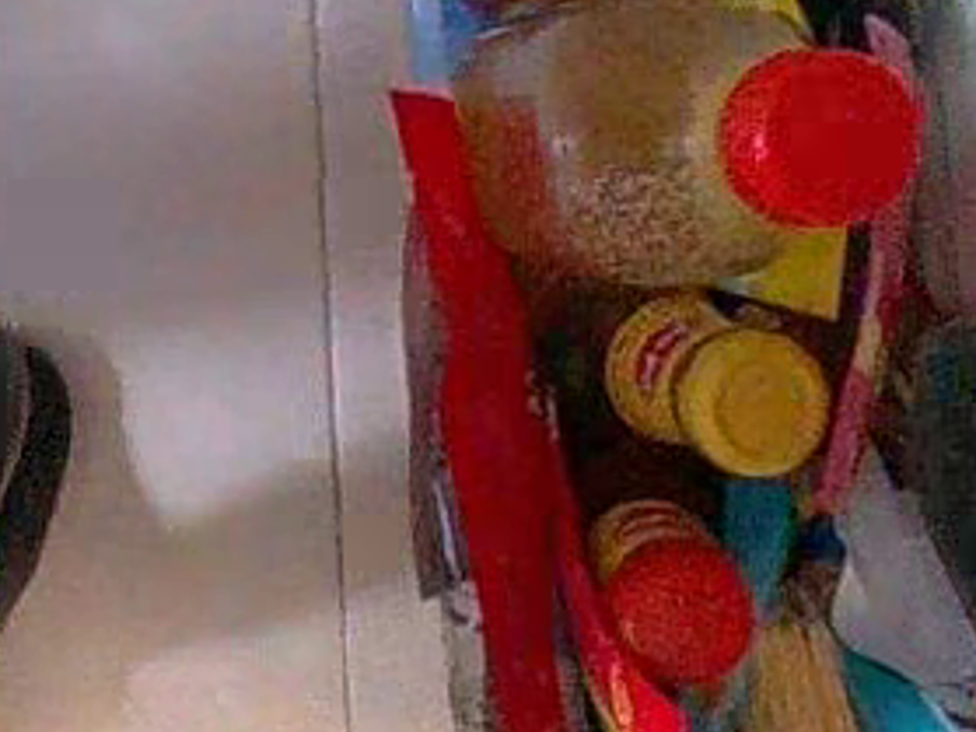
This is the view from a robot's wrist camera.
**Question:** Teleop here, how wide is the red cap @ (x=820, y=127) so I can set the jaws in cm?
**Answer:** 4.1

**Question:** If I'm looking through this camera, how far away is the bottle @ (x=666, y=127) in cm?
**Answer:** 33.2

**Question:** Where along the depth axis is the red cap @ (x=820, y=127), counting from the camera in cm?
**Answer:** 30.4

